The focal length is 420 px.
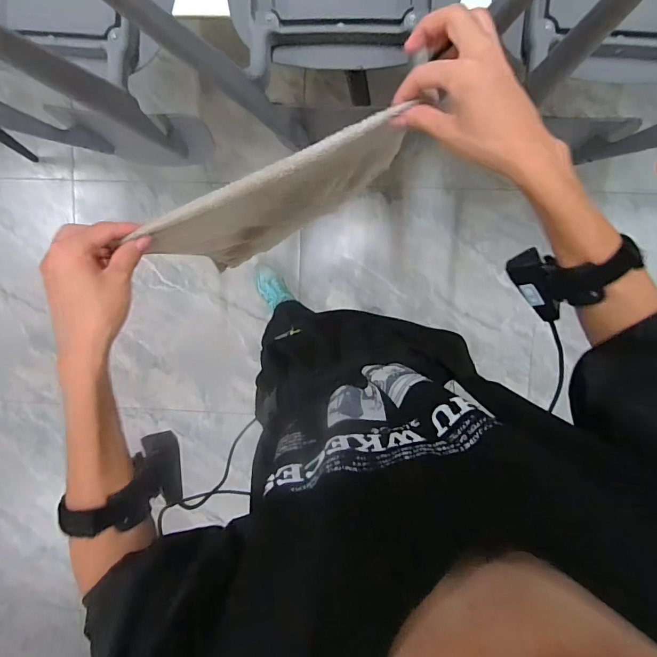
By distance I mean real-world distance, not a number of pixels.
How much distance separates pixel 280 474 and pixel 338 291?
114.0 cm

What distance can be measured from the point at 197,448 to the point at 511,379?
3.708 ft

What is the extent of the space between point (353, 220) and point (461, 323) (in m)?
0.52

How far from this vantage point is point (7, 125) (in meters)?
0.81

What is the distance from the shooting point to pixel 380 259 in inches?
56.87

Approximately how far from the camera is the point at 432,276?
1.45 metres

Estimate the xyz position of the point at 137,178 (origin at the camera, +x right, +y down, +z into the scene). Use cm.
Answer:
(-65.1, -51.1, 144.7)

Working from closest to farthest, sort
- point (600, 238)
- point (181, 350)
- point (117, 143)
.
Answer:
point (600, 238), point (117, 143), point (181, 350)

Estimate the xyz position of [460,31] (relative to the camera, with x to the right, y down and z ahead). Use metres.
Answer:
(0.103, -0.231, 0.330)

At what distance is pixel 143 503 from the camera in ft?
1.26

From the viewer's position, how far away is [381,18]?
2.211 ft

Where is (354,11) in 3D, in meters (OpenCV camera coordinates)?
(0.042, -0.503, 0.674)

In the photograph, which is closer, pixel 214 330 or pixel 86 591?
pixel 86 591

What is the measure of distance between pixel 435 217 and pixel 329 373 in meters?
1.08

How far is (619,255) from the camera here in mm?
348

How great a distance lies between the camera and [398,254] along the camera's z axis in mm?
1439

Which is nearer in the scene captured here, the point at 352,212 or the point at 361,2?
the point at 361,2

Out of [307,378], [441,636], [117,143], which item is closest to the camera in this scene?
[441,636]

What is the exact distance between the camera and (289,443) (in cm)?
38.4

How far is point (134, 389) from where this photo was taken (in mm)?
1529

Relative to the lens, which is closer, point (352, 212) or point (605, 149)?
point (605, 149)

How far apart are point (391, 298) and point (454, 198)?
391 millimetres

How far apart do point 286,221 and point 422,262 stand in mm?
935
